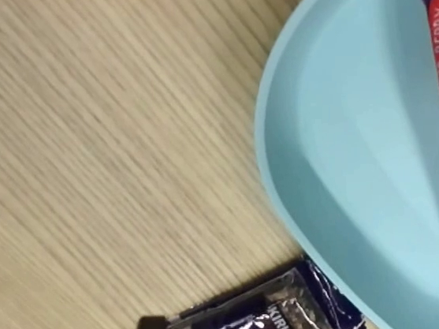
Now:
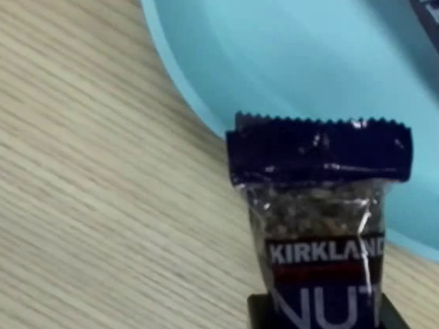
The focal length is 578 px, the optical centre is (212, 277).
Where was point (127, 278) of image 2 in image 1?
[155, 252]
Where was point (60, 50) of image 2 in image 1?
[172, 63]
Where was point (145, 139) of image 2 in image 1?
[213, 155]
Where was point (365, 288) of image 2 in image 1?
moved
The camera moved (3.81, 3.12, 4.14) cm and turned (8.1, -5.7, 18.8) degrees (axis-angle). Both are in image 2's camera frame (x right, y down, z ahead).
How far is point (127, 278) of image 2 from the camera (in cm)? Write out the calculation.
Match in image 1: (155, 252)
Lens distortion: small
Corrected for the turn = (155, 252) rotated by (-8.1, 5.7, -18.8) degrees = (220, 343)
Shift in x = 220 - 127 = 93 px
Pixels from centre = 220 - 212 = 8 px
Depth = (focal length * move right - pixels from centre * move ahead) / shift = (578 * 3.81 - 8 * 4.14) / 93 = (2202.18 - 33.12) / 93 = 2169.06 / 93 = 23.3 cm
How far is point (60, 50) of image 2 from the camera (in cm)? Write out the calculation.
Match in image 1: (172, 63)
Lens distortion: small
Corrected for the turn = (172, 63) rotated by (-8.1, 5.7, -18.8) degrees = (178, 165)
Shift in x = 178 - 60 = 118 px
Pixels from centre = 178 - 212 = -34 px
Depth = (focal length * move right - pixels from centre * move ahead) / shift = (578 * 3.81 - (-34) * 4.14) / 118 = (2202.18 - (-140.76)) / 118 = 2342.94 / 118 = 19.9 cm
